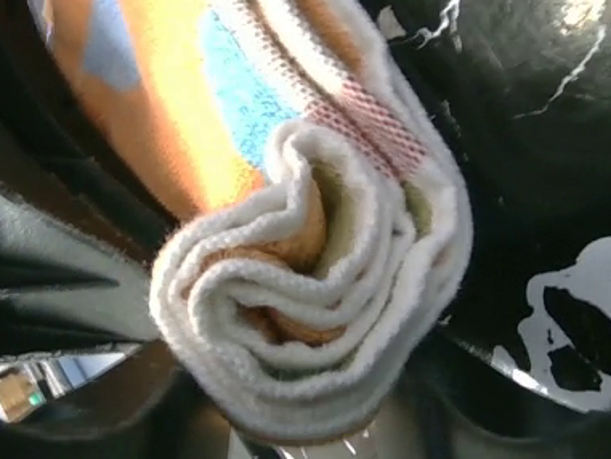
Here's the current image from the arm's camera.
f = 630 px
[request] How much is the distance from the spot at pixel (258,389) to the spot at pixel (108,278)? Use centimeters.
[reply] about 9.5 cm
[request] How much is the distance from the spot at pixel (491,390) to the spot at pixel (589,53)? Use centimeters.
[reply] about 4.7 cm
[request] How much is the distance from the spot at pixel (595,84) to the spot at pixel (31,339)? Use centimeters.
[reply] about 16.9 cm
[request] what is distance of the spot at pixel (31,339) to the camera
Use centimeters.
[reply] about 18.9 cm
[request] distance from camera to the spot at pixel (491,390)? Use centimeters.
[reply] about 8.1 cm
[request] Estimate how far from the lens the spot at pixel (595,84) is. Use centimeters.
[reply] about 8.5 cm
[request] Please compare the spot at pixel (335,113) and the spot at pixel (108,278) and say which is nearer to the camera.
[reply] the spot at pixel (335,113)
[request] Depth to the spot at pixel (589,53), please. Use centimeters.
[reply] about 8.3 cm
